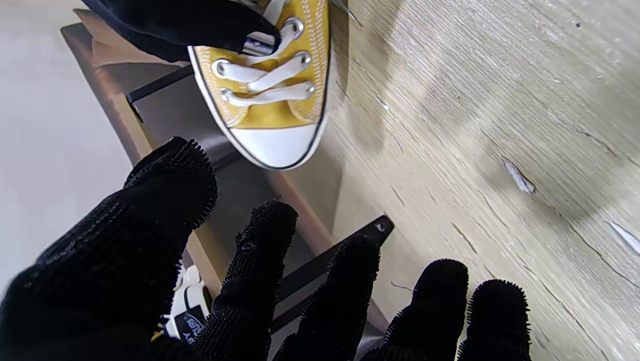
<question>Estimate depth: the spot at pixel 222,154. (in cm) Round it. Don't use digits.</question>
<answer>fifty-three centimetres</answer>
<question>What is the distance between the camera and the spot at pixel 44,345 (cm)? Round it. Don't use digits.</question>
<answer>four centimetres</answer>
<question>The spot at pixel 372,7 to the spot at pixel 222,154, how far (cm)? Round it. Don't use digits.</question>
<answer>forty-one centimetres</answer>
